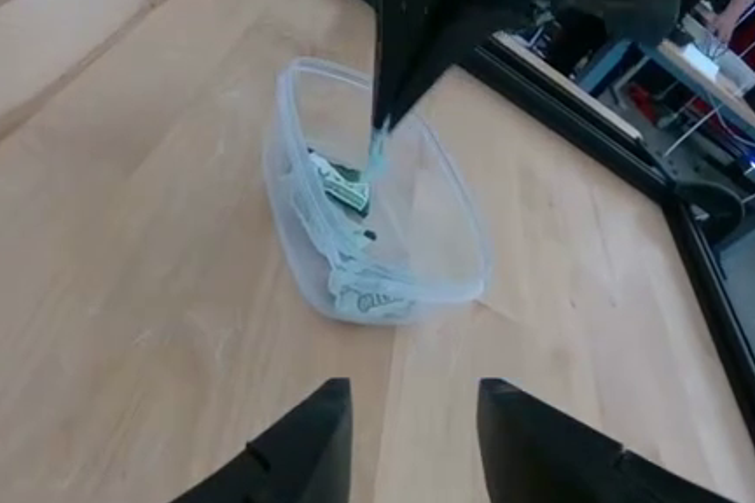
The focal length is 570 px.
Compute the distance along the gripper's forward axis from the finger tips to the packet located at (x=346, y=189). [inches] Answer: Approx. 8.5 in.
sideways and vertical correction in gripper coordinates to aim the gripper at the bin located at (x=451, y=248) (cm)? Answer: It's 4.6 cm to the right and 3.4 cm down.
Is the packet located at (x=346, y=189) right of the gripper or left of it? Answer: Looks like left.
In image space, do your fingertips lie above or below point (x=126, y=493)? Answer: In the image, the fingertips are above point (x=126, y=493).
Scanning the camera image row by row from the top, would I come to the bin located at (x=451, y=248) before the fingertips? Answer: Yes.
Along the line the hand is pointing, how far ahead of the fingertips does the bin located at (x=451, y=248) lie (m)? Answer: Looks like 0.240 m.
